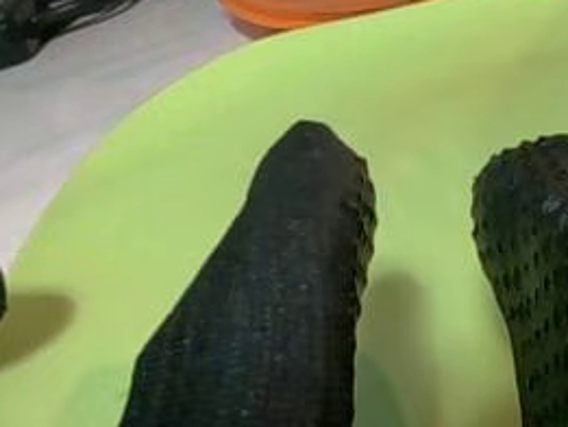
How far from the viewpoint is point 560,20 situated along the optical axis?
23.2cm

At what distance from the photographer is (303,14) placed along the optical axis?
0.334 meters

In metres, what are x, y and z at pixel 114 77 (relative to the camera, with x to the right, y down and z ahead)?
(-0.075, -0.061, 0.390)

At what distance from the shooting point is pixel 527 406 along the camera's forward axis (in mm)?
85

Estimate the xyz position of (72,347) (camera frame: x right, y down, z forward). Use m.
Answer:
(-0.039, 0.024, 0.173)

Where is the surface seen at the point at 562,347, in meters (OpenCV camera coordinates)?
(0.024, 0.011, 0.075)

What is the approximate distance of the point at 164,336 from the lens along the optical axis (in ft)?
0.232

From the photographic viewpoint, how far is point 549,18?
0.235 metres

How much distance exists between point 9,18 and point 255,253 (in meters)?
0.435

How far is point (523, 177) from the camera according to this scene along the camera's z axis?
8.9cm

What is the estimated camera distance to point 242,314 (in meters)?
0.068

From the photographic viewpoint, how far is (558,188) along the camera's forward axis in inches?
3.28

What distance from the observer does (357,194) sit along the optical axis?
93mm
